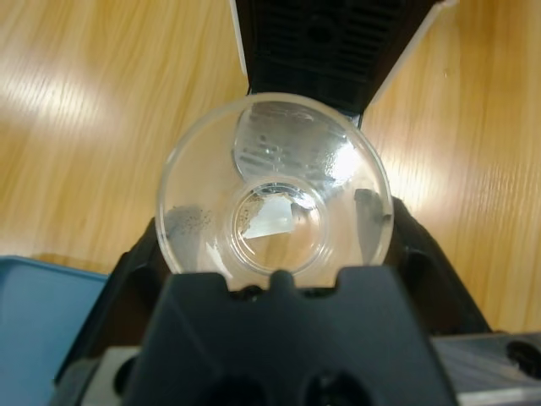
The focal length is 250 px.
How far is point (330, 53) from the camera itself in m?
0.137

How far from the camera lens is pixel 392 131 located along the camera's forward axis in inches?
8.28

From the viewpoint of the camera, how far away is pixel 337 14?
11.3cm

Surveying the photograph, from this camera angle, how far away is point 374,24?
114 mm

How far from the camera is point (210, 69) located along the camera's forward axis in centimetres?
21.4

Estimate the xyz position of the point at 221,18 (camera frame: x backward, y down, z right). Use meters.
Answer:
(-0.220, -0.178, -0.049)

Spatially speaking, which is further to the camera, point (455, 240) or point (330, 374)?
point (455, 240)

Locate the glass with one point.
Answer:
[275,204]

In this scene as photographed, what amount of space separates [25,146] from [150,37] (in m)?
0.140

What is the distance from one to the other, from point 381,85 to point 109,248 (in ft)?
0.741

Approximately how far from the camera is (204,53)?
21.6cm

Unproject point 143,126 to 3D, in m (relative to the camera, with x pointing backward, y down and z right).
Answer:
(-0.208, -0.077, -0.110)

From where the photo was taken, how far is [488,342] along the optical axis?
4.9 cm

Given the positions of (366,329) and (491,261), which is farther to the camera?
(491,261)

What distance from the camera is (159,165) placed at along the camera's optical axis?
20.4cm

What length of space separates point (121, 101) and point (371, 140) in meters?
0.212

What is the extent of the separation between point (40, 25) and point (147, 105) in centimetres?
13.7
